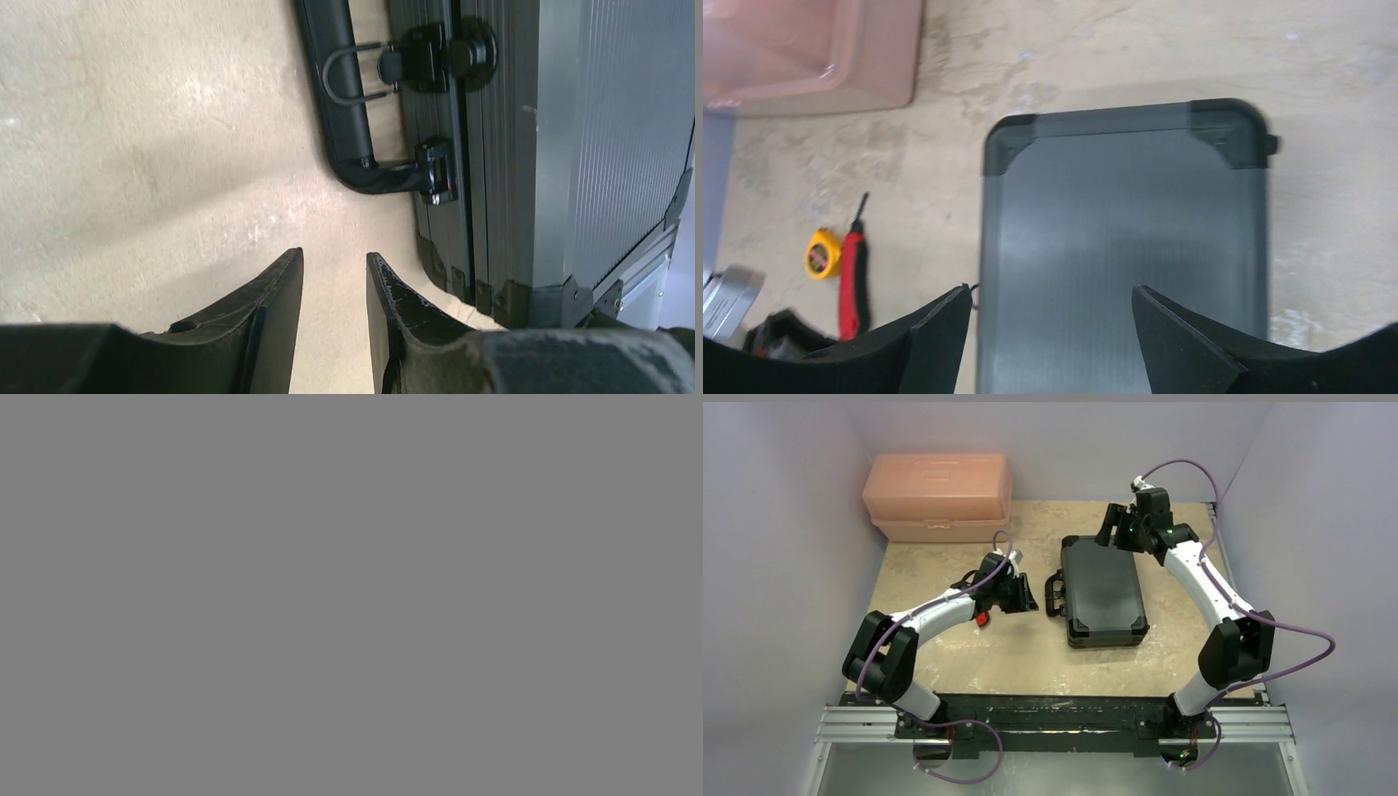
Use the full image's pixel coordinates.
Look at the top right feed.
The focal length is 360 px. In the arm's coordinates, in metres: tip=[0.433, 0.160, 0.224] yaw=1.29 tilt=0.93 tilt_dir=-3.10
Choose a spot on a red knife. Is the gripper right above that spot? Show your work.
Red knife: at (852, 283)
Going straight down, the gripper lands at: (1114, 271)
Error right in the picture ≈ -0.358 m
Error up in the picture ≈ -0.029 m
Picture right, in the arm's axes = (cos(yaw), sin(yaw)) = (cos(1.29), sin(1.29)) = (0.277, 0.961)
Picture up, in the arm's axes = (-sin(yaw), cos(yaw)) = (-0.961, 0.277)
Move = error right × picture right + error up × picture up = -0.358 × (0.277, 0.961) + (-0.029) × (-0.961, 0.277) = (-0.071, -0.352) m
Target = tip + move = (0.433, 0.160) + (-0.071, -0.352) = (0.362, -0.192) m
Distance to move = √((-0.071)² + (-0.352)²) = 0.359 m
Lined up (within 0.02 m)? 0.359 ≥ 0.02, so no
